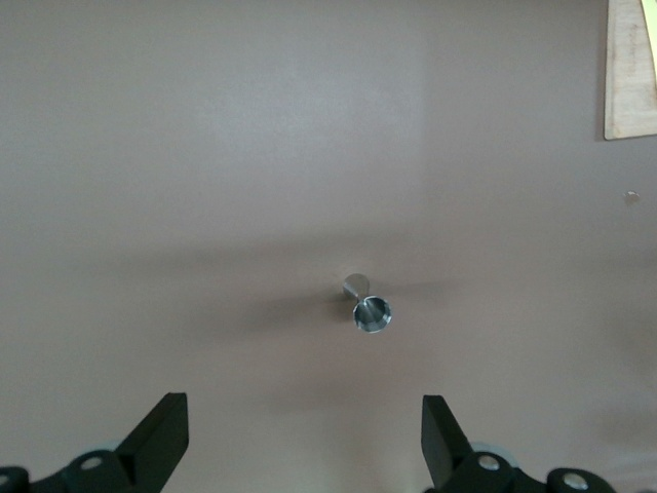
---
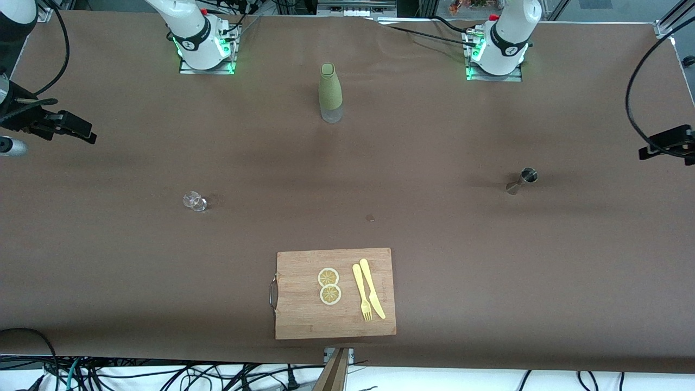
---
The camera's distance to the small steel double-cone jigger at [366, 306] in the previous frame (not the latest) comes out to 507 mm.
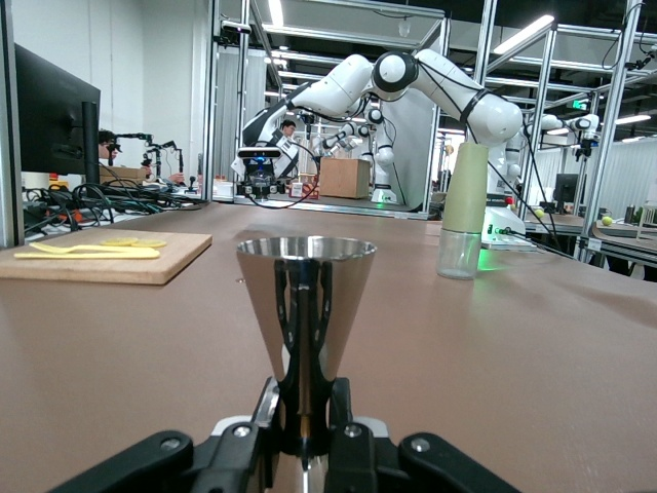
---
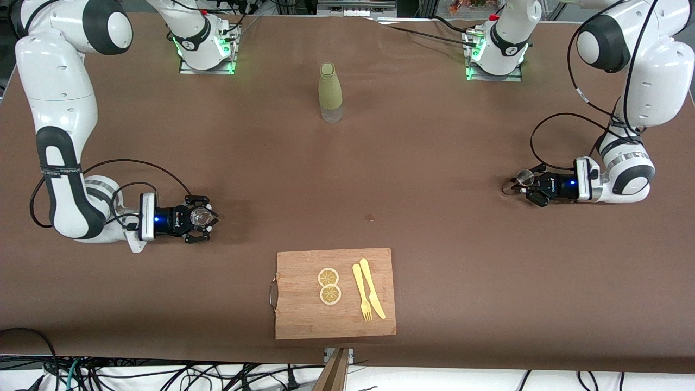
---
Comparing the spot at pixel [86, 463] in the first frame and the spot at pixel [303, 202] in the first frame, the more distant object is the spot at pixel [303, 202] in the first frame.
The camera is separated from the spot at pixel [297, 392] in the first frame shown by 625 mm.
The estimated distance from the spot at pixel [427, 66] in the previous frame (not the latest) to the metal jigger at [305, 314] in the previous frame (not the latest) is 1041 mm.
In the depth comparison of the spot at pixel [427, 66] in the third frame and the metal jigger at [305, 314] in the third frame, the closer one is the metal jigger at [305, 314] in the third frame.
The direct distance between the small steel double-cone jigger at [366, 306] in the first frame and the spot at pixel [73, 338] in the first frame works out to 420 mm.
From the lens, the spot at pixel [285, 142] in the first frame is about 539 mm away.
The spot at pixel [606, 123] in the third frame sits 1785 mm from the camera.
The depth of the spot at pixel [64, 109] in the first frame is 497 mm.
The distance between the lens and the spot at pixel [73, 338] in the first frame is 561 mm.
